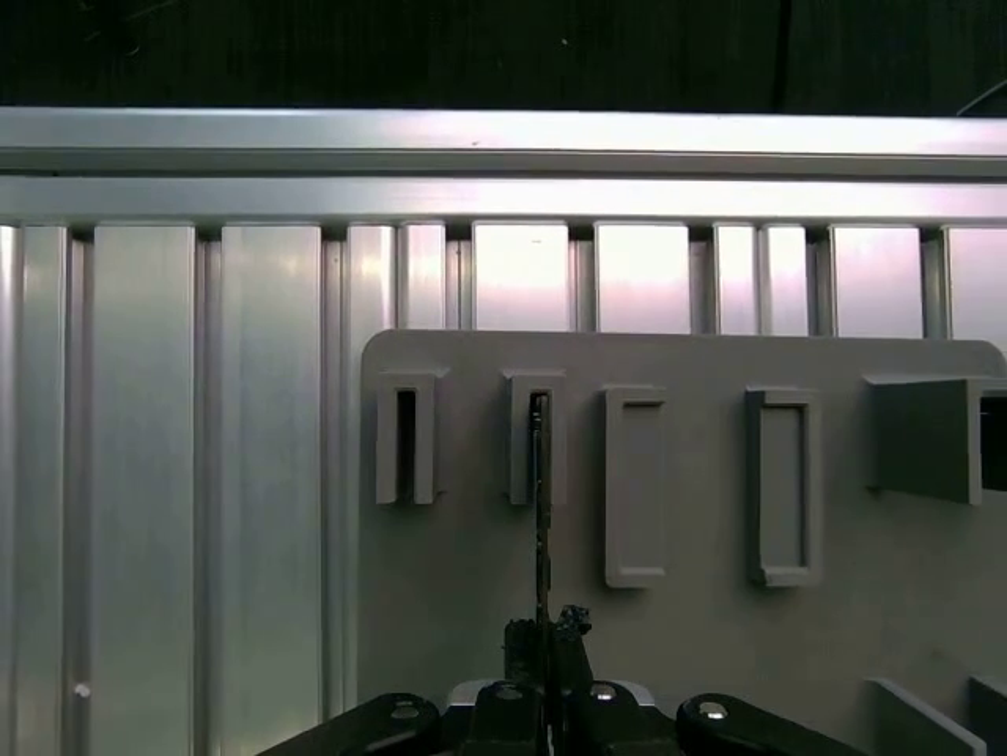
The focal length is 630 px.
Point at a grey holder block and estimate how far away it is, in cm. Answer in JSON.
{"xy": [784, 416], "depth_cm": 18.6}
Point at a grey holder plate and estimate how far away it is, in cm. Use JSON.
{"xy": [735, 550], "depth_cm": 19.2}
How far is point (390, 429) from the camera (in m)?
0.166
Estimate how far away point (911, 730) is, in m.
0.176
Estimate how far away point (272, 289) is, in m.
0.195
